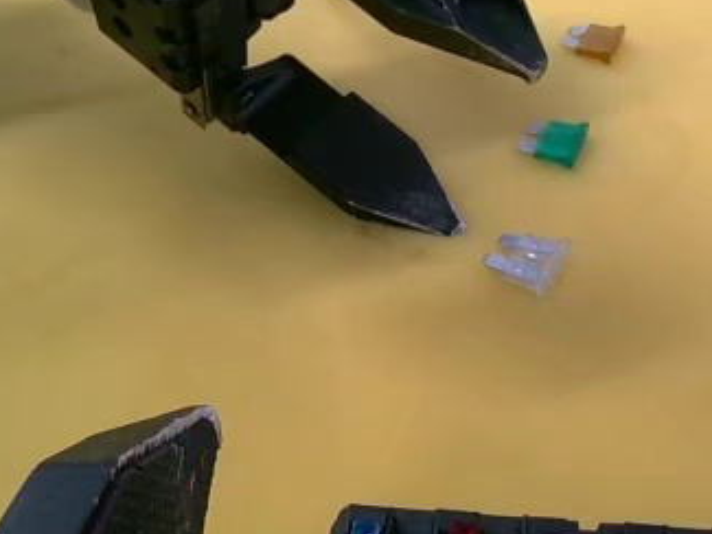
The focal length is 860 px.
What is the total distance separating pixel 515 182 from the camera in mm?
232

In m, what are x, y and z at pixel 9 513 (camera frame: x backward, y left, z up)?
(-0.071, 0.029, -0.020)

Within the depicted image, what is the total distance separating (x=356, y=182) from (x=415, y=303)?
1.62 inches

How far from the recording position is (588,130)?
0.814ft

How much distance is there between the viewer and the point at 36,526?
0.227ft

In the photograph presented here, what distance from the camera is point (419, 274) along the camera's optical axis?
21.0 cm

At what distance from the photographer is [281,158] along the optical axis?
9.09 inches

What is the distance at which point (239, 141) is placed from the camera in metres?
0.249

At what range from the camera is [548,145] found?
0.242 m

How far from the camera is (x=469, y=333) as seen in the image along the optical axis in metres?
0.194

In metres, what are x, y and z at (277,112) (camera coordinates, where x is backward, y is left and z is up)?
(-0.235, 0.021, 0.040)

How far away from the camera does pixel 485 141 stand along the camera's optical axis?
0.247m

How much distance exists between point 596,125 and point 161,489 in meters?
0.198

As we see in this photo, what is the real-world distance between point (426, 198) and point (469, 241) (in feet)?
0.060

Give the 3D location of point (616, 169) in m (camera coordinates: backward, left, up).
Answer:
(-0.236, -0.072, 0.027)

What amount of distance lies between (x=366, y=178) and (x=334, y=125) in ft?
0.061
